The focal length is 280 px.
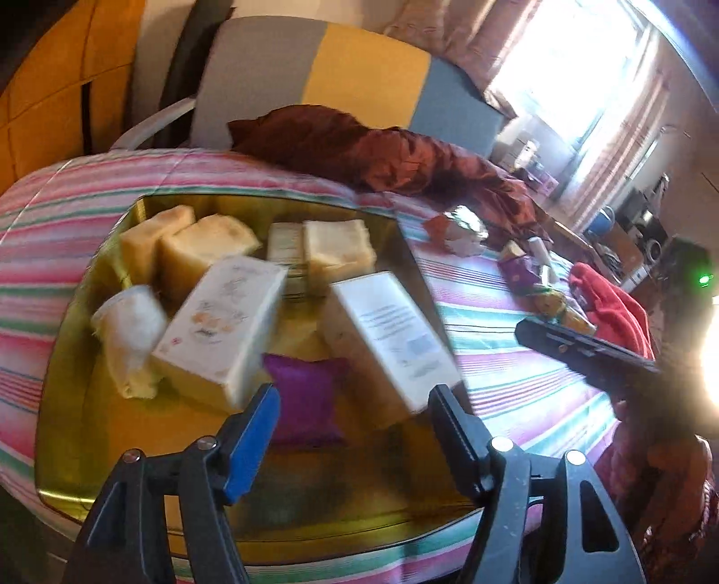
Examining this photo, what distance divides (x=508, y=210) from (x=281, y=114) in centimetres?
47.4

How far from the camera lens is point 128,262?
0.522 feet

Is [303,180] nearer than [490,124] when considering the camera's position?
Yes

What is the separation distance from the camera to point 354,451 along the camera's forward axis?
18.0cm

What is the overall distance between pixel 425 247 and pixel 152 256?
323 mm

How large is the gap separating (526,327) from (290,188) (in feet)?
1.087

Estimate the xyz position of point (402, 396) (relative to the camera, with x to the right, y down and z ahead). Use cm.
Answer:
(2.7, 4.7, 14.8)

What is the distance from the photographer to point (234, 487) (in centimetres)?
6.3

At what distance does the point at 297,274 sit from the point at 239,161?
11.61 inches

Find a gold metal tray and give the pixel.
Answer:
(72, 431)

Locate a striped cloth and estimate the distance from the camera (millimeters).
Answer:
(503, 360), 284 millimeters

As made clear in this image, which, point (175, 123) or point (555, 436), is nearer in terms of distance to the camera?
point (555, 436)

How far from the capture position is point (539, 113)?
0.940m

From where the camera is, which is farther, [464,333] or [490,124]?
[490,124]

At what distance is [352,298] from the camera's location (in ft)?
0.581

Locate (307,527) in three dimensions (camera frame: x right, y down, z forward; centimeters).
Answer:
(-3.0, 14.0, 13.8)

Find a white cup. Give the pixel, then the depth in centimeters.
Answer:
[130, 324], 13.5 centimeters

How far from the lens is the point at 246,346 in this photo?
146 millimetres

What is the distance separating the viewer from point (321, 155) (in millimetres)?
352

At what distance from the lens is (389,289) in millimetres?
193

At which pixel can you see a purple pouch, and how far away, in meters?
(306, 400), 0.155 meters
